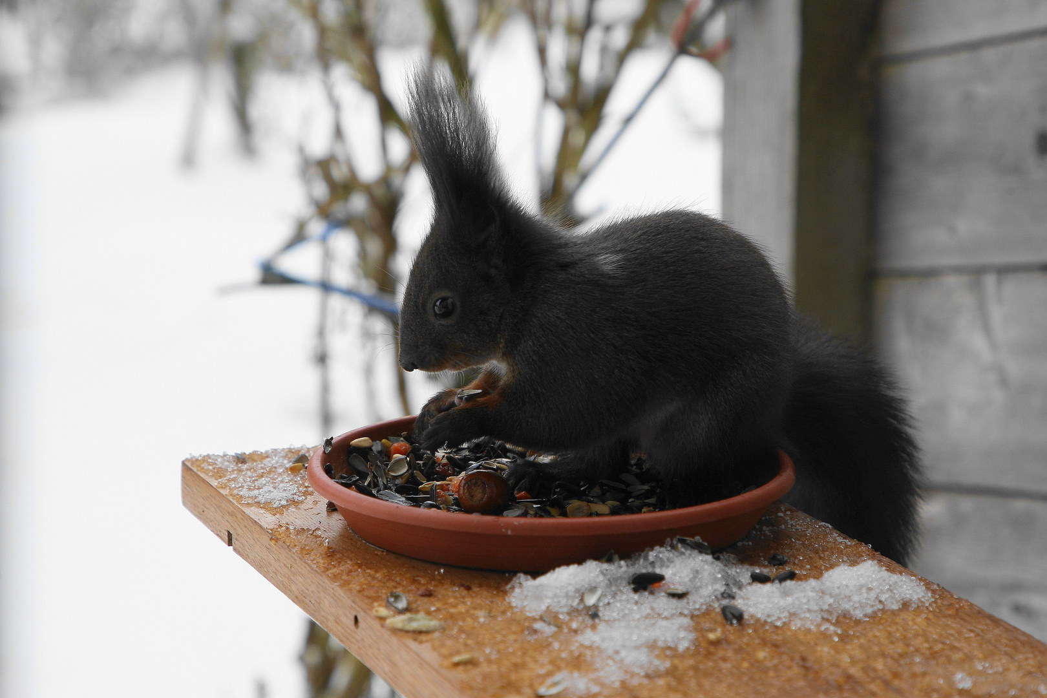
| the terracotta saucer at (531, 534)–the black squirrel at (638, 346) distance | 90 millimeters |
